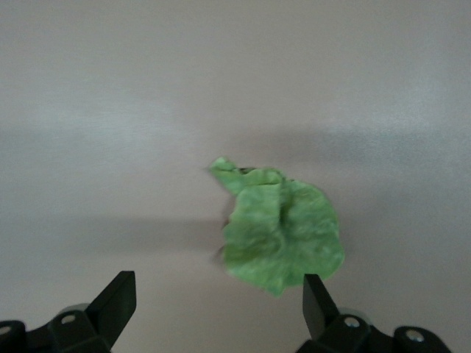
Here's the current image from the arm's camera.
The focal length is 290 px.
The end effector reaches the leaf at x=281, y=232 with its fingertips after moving 49 millimeters right, 8 millimeters up and 89 millimeters forward.
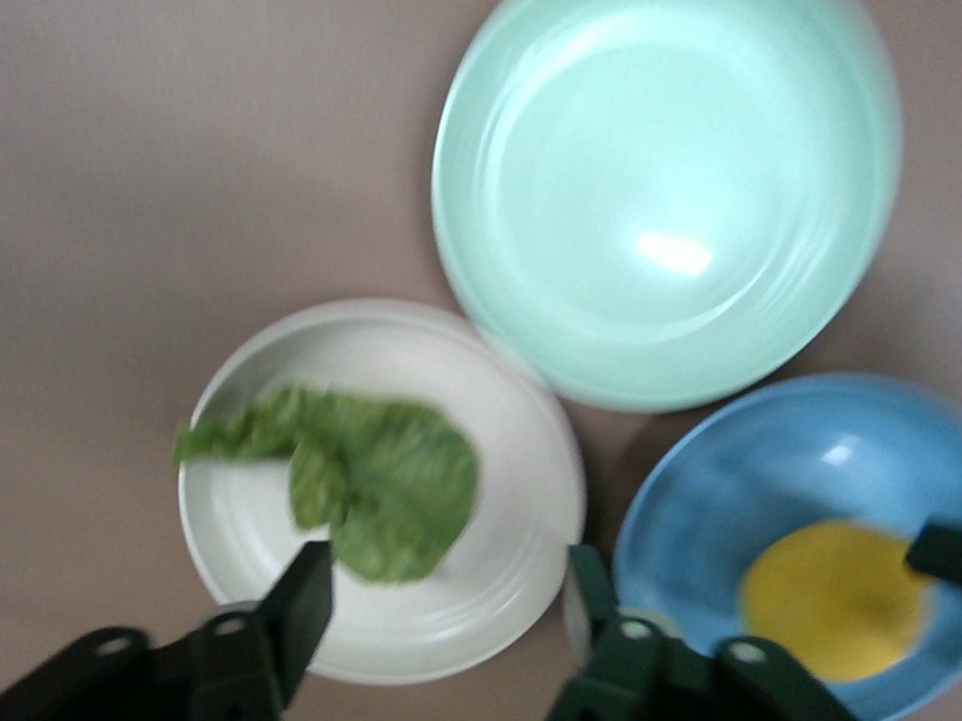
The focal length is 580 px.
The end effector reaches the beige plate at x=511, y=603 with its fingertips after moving 24 millimeters right, 72 millimeters down and 132 millimeters forward.
